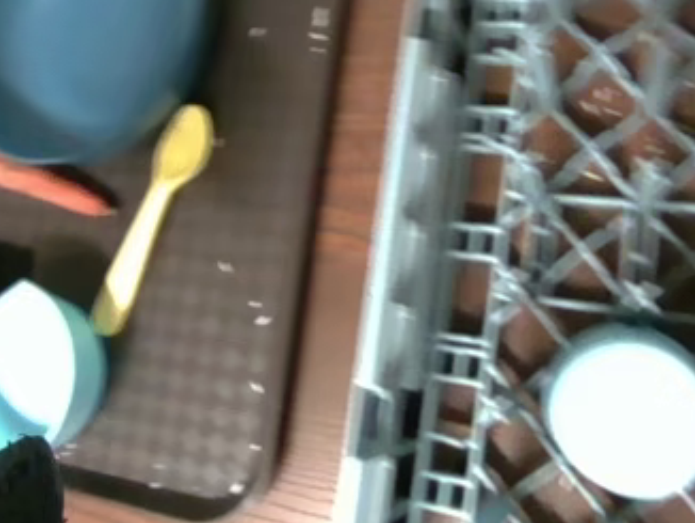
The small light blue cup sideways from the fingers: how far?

left 24.9 centimeters

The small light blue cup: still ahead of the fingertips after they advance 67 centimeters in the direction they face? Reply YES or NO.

NO

